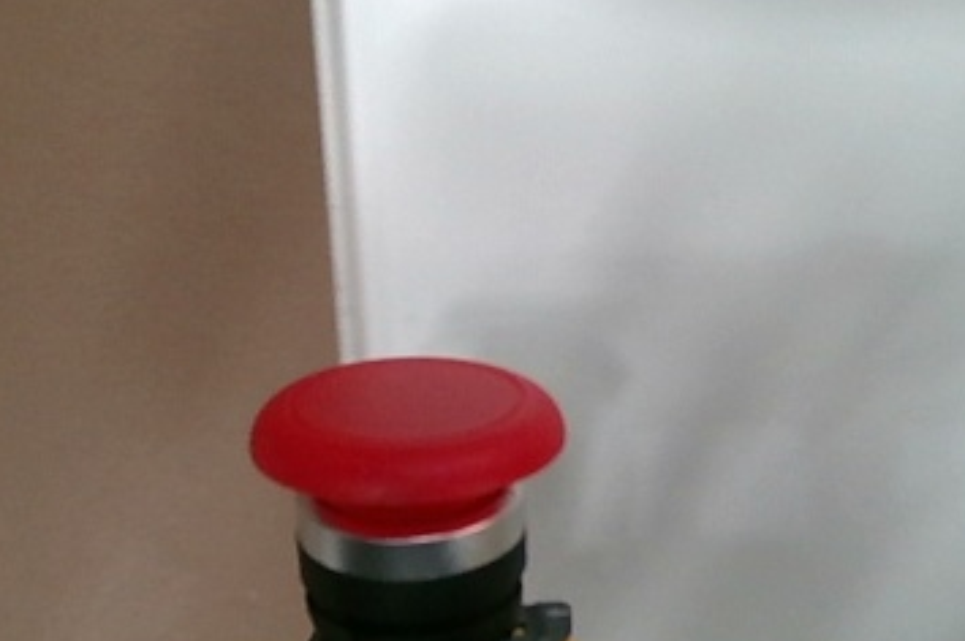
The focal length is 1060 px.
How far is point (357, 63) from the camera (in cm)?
20.5
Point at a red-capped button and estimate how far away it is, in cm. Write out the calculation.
Location: (400, 446)
Edges: (251, 448), (558, 448)
Apparent span = 558 - 251 = 307 px
Real span ≈ 3.8 cm
Distance = focal length × real span / apparent span = 1060 × 3.8 / 307 = 13.1 cm
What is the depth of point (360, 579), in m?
0.127
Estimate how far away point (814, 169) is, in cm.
20.3
